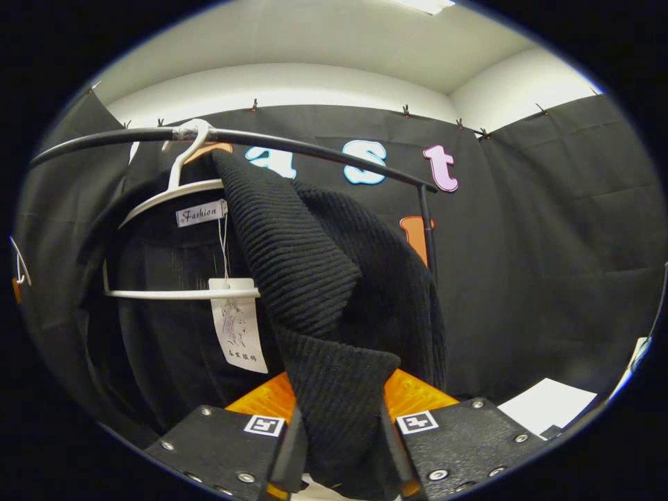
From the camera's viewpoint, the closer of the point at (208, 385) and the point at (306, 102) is the point at (208, 385).
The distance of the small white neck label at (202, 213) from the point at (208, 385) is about 0.203m.
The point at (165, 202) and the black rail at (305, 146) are 0.186m apart.
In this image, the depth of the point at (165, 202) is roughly 0.168m.
